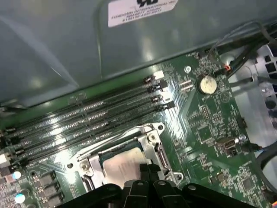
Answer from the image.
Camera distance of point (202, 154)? 18.5 centimeters
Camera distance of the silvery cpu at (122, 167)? 16.1 centimeters
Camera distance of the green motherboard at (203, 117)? 18.8 centimeters
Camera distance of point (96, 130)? 16.4 centimeters
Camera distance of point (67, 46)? 7.3 centimeters
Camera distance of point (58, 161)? 15.7 centimeters
